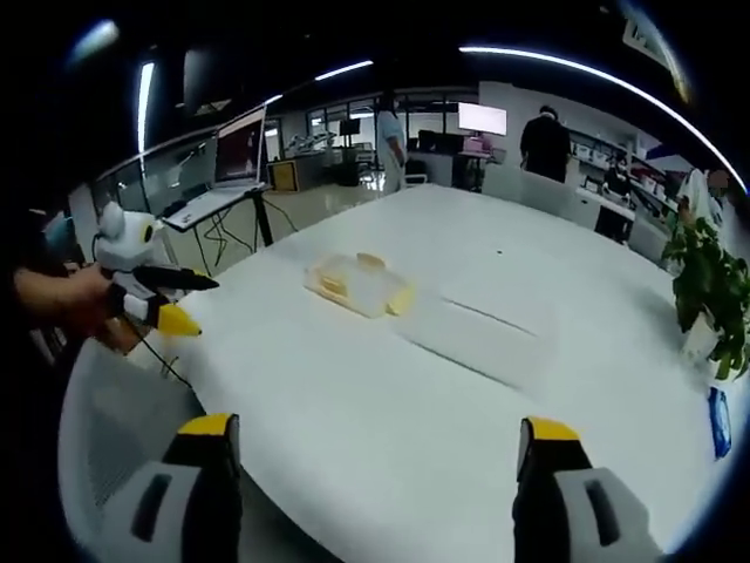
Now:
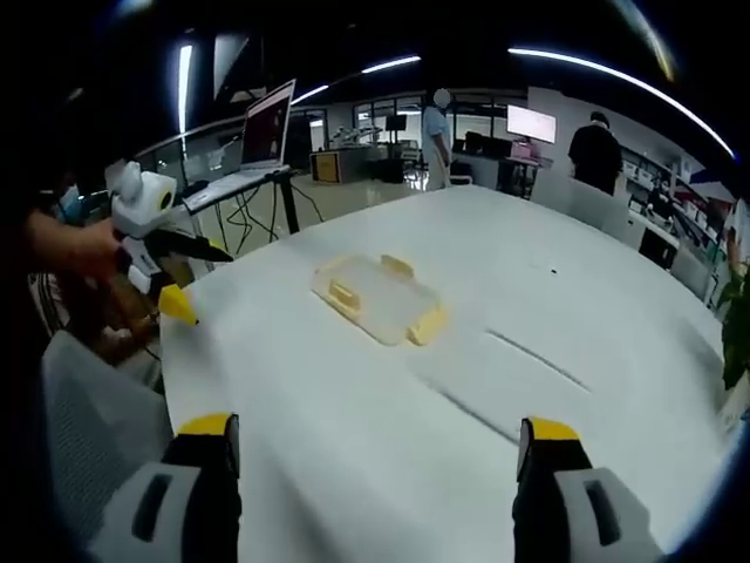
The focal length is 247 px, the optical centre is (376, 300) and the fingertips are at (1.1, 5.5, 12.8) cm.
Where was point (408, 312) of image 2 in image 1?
[385, 293]
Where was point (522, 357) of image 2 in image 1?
[478, 316]
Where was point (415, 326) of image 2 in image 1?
[391, 302]
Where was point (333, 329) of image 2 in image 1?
[325, 313]
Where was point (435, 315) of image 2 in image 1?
[406, 293]
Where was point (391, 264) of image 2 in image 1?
[366, 259]
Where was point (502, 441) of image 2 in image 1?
[475, 376]
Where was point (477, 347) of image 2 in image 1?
[441, 313]
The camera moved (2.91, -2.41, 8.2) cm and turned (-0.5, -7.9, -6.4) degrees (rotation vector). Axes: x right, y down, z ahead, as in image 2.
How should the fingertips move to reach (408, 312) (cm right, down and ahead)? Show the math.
Match in image 1: (385, 293)
Lens distortion: too large to triangulate
Depth by eye ≈ 30.1 cm
Right of the camera = (x - centre x) * depth / focal length = (408 - 376) * 30.1 / 247 = 3.9 cm
Down from the camera = (y - centre y) * depth / focal length = (312 - 300) * 30.1 / 247 = 1.5 cm
Offset = (right, down, depth) - fingertips = (3.9, 1.5, 30.1) - (1.1, 5.5, 12.8) = (2.8, -4.0, 17.3) cm
Is that point where the fingertips would close? no
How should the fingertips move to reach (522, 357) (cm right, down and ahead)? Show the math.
Match in image 1: (478, 316)
Lens distortion: too large to triangulate
Depth by eye ≈ 23.9 cm
Right of the camera ≈ 16.4 cm
Down from the camera ≈ 6.4 cm
Offset = (right, down, depth) - fingertips = (16.4, 6.4, 23.9) - (1.1, 5.5, 12.8) = (15.3, 0.9, 11.1) cm
Is that point where the fingertips would close? no
